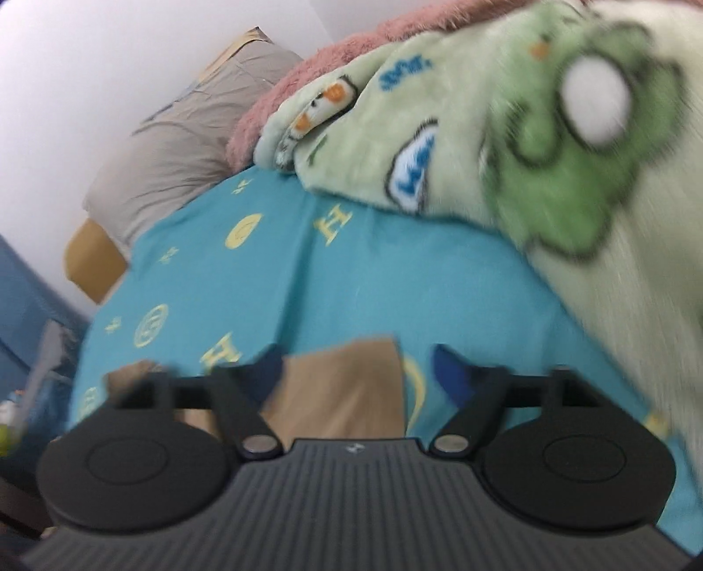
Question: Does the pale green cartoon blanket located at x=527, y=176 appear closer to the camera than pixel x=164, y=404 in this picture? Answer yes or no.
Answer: No

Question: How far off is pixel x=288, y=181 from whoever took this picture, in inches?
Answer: 19.2 inches

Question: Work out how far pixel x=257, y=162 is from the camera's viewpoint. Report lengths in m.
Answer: 0.465 metres

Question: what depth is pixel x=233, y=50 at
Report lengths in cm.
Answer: 68.0 centimetres

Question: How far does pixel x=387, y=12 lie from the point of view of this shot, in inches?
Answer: 22.7 inches

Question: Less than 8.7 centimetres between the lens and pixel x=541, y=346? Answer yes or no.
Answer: No

